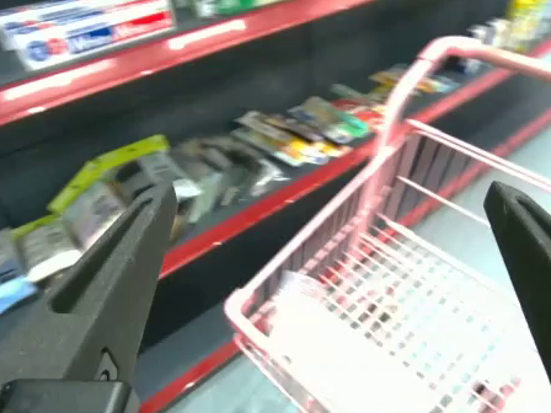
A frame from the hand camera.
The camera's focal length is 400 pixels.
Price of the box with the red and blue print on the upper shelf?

can't tell from the photo

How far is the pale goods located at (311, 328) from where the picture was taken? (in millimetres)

Depth: 437 mm.

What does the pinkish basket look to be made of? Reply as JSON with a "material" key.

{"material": "metal wire"}

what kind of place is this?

a store aisle

